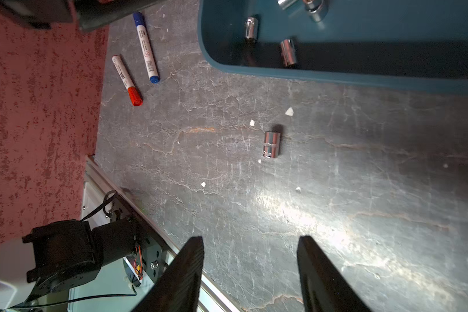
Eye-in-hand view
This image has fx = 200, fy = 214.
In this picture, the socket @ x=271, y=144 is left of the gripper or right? Right.
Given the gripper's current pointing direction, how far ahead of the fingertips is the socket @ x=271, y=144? 11.6 cm.
